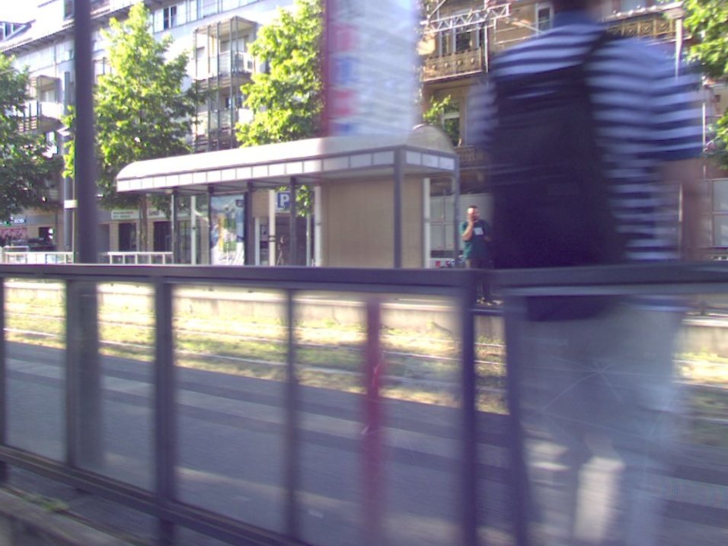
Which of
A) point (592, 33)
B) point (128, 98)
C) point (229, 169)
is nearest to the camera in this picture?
point (592, 33)

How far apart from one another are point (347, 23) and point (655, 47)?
0.89 metres

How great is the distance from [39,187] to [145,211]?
494 inches

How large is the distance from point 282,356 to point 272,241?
8.08 metres

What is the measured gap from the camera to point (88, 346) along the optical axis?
1004cm

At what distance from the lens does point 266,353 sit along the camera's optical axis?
31.0 ft

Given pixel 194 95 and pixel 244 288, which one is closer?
pixel 244 288

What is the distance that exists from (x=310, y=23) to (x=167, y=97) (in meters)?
35.9

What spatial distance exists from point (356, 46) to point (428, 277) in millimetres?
814

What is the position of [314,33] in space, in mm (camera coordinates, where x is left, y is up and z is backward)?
(144, 676, -2173)

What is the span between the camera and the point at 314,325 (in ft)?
44.0

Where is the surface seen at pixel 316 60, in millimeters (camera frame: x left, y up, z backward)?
(139, 596, -2166)

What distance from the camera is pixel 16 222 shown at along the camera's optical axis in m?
51.8

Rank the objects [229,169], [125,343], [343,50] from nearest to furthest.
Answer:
[343,50] → [125,343] → [229,169]

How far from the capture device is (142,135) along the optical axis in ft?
113

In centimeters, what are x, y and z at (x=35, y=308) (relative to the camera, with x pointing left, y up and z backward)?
(763, -80, -1712)

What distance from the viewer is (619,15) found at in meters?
1.80

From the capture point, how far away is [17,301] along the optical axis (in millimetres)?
19339

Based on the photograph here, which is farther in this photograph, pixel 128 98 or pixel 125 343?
pixel 128 98

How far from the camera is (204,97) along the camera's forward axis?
1416 inches

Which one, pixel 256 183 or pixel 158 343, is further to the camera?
pixel 256 183

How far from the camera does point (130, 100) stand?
3658 centimetres

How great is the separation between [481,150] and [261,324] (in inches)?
469
